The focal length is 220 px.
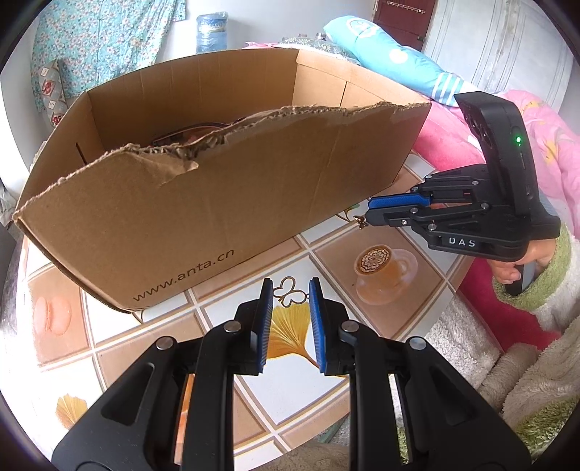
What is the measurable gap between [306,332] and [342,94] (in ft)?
0.884

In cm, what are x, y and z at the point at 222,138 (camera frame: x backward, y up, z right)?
(-7.6, 3.5, -2.6)

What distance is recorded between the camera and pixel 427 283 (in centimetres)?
17.0

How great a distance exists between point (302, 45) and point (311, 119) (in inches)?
27.71

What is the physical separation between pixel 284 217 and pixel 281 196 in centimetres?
2.2

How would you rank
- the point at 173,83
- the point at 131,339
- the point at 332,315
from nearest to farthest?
the point at 332,315, the point at 131,339, the point at 173,83

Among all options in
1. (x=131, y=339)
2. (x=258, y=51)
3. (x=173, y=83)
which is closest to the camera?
(x=131, y=339)

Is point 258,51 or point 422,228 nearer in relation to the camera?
point 422,228

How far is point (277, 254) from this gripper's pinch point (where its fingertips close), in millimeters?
45

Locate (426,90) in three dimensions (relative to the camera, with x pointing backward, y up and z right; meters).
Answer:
(-0.479, 0.424, 0.404)

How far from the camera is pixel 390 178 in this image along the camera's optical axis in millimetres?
223

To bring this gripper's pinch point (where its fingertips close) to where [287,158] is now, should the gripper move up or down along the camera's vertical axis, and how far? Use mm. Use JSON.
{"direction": "up", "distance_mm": 71}

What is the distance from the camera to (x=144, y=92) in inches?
6.98

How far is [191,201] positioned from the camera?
0.089 metres

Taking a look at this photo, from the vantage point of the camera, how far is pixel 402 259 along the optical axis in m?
0.182

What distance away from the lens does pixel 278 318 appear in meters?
0.141

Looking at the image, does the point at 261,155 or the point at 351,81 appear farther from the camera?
the point at 351,81

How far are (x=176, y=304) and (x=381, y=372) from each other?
0.136m

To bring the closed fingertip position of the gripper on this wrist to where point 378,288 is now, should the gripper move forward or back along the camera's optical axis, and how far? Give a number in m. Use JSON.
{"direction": "forward", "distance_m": 0.032}

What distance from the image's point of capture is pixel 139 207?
73 millimetres

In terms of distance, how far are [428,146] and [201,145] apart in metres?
0.364

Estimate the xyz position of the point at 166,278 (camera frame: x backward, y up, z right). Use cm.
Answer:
(-11.8, -2.9, -7.6)

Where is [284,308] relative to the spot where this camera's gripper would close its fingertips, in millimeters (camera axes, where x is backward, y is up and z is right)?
(-15, -18, -5)

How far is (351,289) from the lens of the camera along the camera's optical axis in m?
0.159

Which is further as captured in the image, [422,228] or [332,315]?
[422,228]

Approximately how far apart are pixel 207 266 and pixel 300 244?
0.249ft

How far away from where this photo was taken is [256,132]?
8.3 cm
